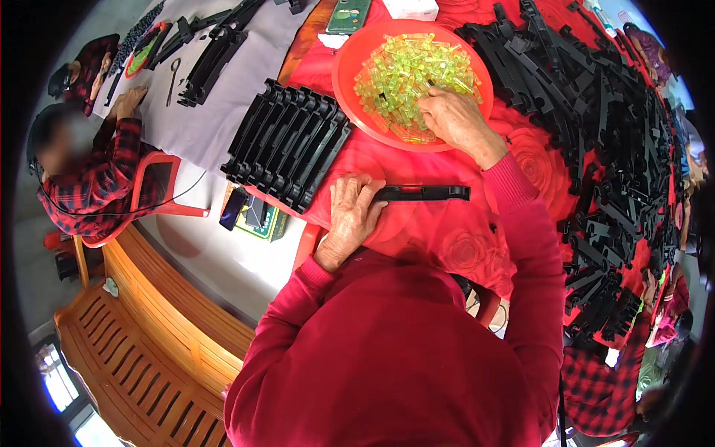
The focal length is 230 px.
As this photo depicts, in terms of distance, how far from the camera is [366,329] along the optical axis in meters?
0.235

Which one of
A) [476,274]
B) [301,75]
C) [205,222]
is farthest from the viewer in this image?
[205,222]

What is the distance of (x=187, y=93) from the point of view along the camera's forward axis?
0.323 m

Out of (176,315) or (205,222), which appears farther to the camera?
(205,222)

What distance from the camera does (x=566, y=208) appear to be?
38.2 cm

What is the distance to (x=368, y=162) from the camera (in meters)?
0.375

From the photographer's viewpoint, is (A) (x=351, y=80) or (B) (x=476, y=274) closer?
(A) (x=351, y=80)

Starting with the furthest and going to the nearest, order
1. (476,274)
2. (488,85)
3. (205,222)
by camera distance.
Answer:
(205,222), (476,274), (488,85)

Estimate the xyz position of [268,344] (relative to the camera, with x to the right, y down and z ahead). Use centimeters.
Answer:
(-13.3, 15.4, 26.7)

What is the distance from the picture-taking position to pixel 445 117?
0.829 feet

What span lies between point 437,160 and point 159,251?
1.643 metres

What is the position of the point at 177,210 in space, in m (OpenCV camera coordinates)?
(-1.121, -0.126, 1.021)

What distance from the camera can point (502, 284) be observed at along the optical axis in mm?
419

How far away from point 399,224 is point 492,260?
7.94 inches

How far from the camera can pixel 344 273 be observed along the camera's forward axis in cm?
42.0

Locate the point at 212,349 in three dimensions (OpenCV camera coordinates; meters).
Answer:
(-0.654, 0.499, 0.720)

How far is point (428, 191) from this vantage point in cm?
37.5

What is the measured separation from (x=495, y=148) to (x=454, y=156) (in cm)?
12.8

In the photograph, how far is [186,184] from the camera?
3.180ft

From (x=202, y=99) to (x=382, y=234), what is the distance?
49.8 centimetres

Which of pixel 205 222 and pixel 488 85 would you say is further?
pixel 205 222

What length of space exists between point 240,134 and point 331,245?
0.265 meters

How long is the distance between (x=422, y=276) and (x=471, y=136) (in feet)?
0.727
